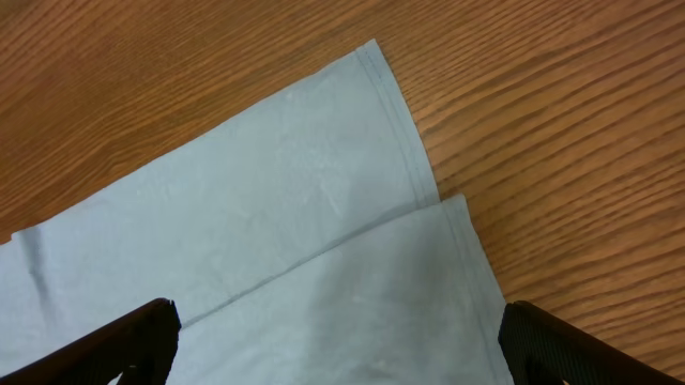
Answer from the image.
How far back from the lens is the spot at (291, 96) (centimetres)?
25.2
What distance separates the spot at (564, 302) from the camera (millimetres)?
213
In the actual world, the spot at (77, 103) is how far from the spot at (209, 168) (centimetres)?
13.7
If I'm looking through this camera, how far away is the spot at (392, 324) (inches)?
9.2
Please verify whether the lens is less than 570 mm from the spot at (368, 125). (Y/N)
Y.
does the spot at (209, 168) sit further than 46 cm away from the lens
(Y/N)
N.
